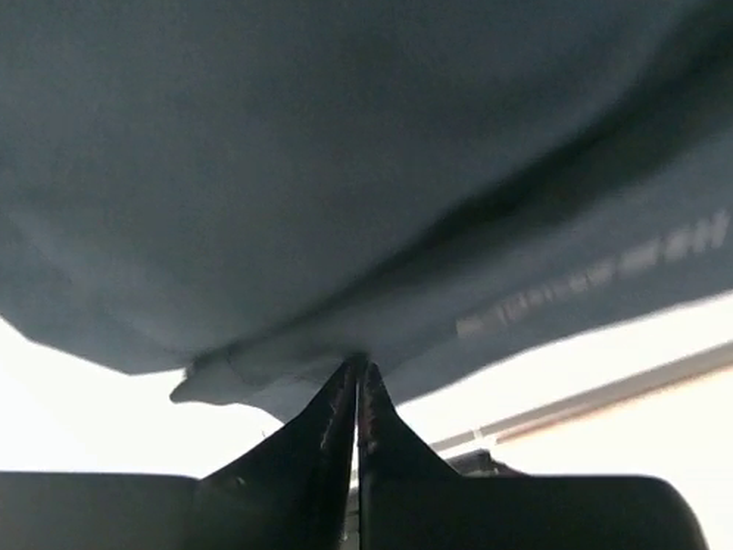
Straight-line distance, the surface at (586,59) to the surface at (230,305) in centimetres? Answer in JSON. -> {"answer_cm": 9.3}
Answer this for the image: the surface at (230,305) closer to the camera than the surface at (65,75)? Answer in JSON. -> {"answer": false}
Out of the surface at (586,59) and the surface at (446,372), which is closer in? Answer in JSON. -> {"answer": "surface at (586,59)"}
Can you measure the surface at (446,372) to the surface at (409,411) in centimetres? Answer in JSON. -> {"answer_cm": 7.0}
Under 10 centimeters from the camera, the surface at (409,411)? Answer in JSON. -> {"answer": false}
